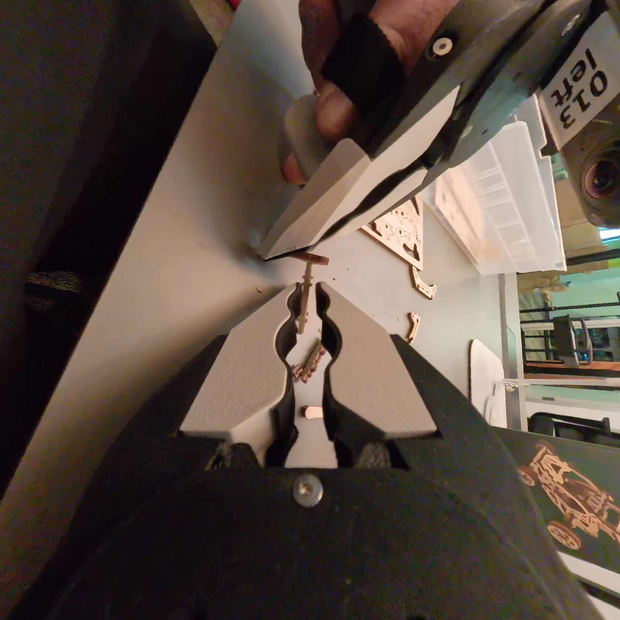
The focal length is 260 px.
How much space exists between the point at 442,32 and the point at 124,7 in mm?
133

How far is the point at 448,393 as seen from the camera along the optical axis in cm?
7.3

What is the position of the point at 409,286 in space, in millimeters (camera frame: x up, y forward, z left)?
(23, 262, -100)

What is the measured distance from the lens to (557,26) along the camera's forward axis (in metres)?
0.094

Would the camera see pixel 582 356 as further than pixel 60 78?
Yes

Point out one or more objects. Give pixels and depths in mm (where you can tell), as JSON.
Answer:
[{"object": "pin", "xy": [305, 302]}, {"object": "clear plastic bin", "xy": [486, 201]}, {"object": "dark box", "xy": [570, 503], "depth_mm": 234}]

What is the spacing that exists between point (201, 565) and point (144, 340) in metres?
0.084

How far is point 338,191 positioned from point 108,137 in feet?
0.308

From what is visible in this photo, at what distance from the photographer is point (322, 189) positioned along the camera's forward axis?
0.110 m

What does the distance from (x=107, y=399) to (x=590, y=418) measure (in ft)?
13.841

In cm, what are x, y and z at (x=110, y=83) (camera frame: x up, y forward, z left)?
(9.2, 10.5, 8.1)

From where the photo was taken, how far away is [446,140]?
132 mm

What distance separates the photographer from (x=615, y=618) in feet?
7.146

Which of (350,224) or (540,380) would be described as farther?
(540,380)

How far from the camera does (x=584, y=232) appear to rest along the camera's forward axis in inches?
99.47

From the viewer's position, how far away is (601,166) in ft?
0.368

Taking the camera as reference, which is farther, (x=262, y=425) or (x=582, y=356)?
(x=582, y=356)

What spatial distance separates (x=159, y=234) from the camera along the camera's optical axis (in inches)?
4.38
